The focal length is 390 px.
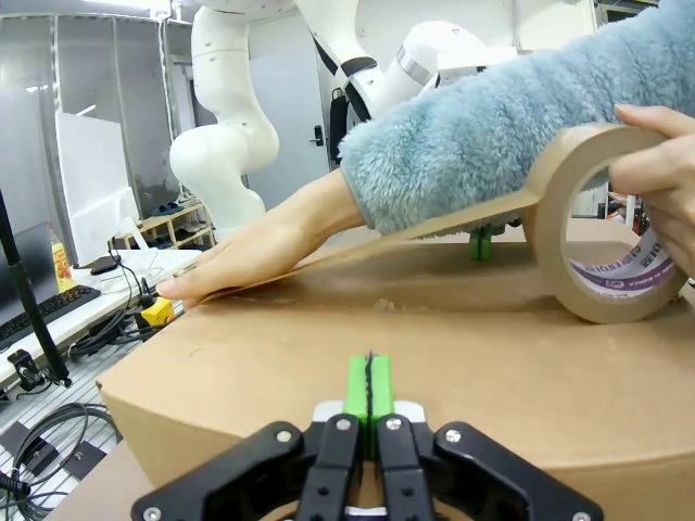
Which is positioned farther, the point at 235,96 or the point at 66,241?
the point at 66,241

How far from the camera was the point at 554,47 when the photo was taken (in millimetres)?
3074

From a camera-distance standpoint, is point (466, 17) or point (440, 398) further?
point (466, 17)

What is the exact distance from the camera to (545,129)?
196mm

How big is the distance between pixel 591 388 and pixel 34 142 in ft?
10.162

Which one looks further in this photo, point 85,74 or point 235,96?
point 85,74

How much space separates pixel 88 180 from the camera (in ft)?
2.682

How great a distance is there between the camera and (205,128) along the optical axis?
624mm

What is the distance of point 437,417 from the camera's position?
144mm

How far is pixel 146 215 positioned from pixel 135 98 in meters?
1.030

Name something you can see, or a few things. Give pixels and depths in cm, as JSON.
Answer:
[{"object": "tape roll", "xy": [601, 232], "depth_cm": 31.8}]

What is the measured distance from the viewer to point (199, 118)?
4152 mm

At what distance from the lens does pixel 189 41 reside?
10.460ft

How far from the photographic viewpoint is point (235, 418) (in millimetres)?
160

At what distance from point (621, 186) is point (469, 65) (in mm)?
214

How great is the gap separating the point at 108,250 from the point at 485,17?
13.001 feet

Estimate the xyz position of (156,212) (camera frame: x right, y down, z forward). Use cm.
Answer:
(-161.4, -49.0, 298.2)

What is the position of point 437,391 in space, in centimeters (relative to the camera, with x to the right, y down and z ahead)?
(3.9, 5.3, 16.0)
